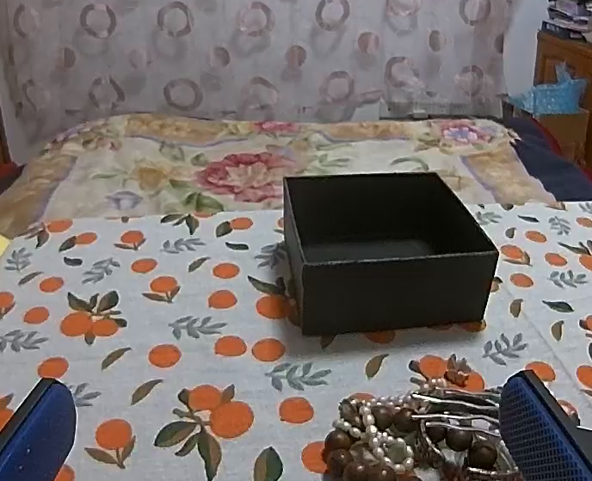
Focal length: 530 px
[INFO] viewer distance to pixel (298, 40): 209 centimetres
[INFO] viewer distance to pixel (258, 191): 118 centimetres
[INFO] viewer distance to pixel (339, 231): 44 centimetres
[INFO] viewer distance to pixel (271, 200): 115 centimetres
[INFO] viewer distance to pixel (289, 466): 25 centimetres
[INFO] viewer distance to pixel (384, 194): 43 centimetres
